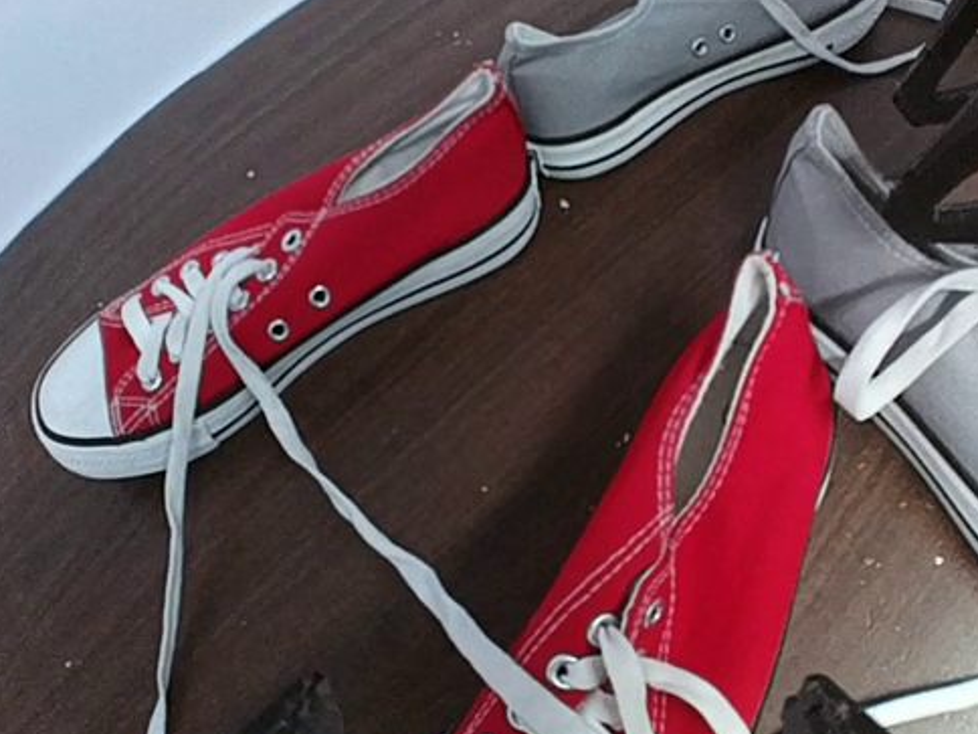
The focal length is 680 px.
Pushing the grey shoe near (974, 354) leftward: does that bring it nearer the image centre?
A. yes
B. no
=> A.
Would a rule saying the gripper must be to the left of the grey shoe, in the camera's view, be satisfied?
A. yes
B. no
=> A.
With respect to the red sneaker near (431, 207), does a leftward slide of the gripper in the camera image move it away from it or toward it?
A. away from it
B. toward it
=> B.
